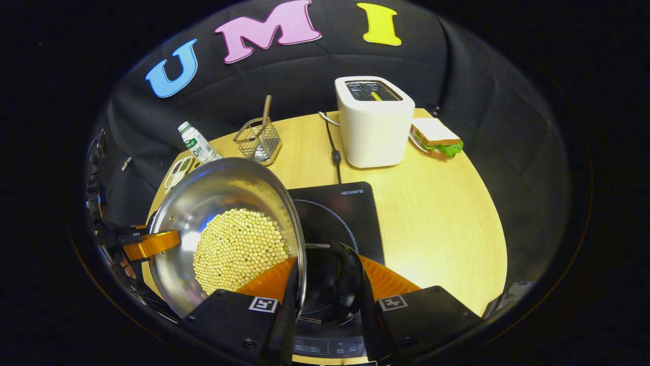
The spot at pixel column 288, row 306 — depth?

6.3 centimeters.

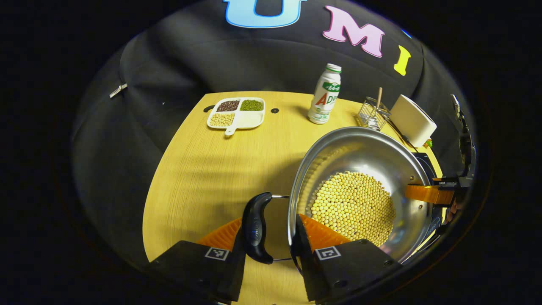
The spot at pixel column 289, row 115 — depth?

39.8 centimeters.

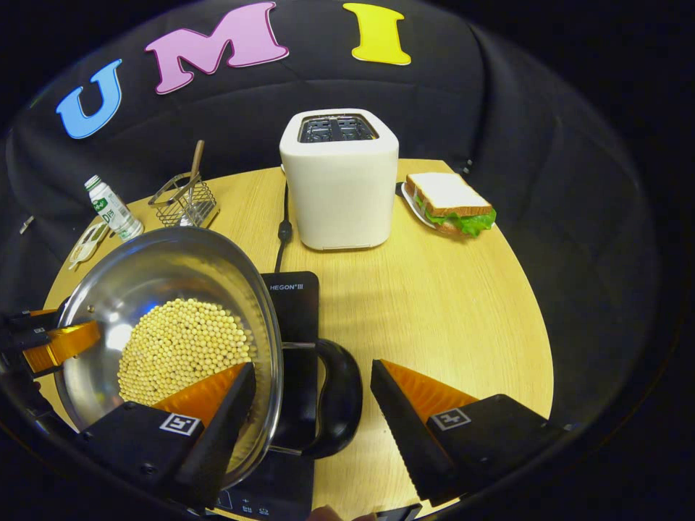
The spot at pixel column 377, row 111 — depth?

52.7 centimeters.

